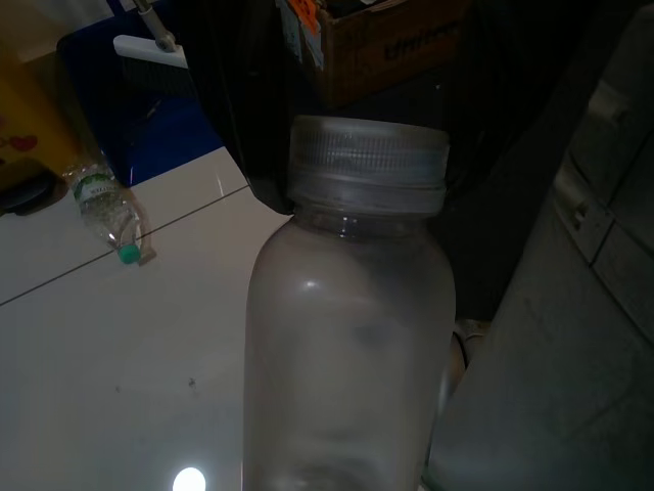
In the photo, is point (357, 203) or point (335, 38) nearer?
point (357, 203)

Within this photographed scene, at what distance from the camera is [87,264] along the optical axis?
0.55m

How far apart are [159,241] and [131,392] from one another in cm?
19.7

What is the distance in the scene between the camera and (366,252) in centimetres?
8.7

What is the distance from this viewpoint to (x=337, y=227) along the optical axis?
0.09 metres

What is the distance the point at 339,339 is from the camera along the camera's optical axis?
93 mm

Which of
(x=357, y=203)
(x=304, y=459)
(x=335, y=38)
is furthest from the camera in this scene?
(x=335, y=38)

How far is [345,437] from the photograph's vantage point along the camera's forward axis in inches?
4.29

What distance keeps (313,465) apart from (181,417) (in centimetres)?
43.4

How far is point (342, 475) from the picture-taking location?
115 mm

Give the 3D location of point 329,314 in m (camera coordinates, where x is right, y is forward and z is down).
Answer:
(0.000, 0.090, 0.014)

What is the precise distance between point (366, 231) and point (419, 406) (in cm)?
5.6

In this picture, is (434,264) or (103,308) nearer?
(434,264)

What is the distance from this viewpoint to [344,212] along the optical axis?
8.3 centimetres

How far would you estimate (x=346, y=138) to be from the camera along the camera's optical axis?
78 millimetres

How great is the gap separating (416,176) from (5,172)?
651 millimetres

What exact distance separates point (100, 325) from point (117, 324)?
21 millimetres

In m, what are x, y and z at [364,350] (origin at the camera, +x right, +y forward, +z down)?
(0.008, 0.095, 0.023)

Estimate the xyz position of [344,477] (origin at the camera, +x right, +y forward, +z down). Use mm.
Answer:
(4, 115, 64)

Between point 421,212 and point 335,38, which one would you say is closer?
point 421,212

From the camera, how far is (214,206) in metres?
0.59

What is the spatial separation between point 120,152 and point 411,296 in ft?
2.10

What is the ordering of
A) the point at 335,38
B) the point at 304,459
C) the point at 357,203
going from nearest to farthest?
the point at 357,203
the point at 304,459
the point at 335,38
